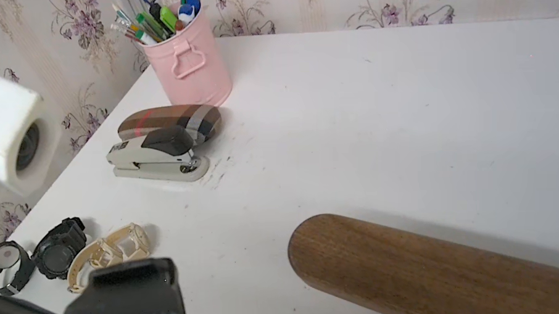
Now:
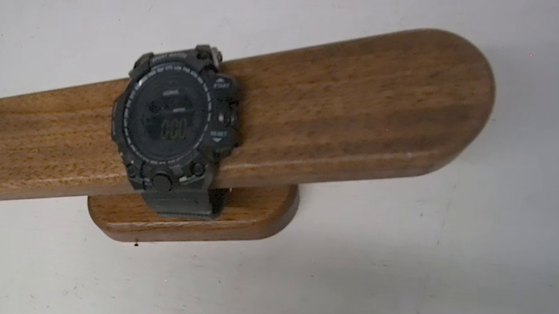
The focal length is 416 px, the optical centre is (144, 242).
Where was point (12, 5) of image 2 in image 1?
[323, 126]
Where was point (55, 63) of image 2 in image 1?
[372, 191]
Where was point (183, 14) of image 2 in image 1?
[536, 178]
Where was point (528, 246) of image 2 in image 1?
out of view
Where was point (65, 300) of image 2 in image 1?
out of view
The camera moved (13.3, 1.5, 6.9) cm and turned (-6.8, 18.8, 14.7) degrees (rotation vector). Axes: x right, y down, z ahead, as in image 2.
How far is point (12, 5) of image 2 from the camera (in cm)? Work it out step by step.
Same point in image 1: (323, 126)
Lens distortion: small, but non-square pixels can throw off triangulation
Estimated depth ≈ 41.4 cm
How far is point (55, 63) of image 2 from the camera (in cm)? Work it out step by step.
Same point in image 1: (372, 191)
Lens distortion: small, but non-square pixels can throw off triangulation
Estimated depth ≈ 35.7 cm
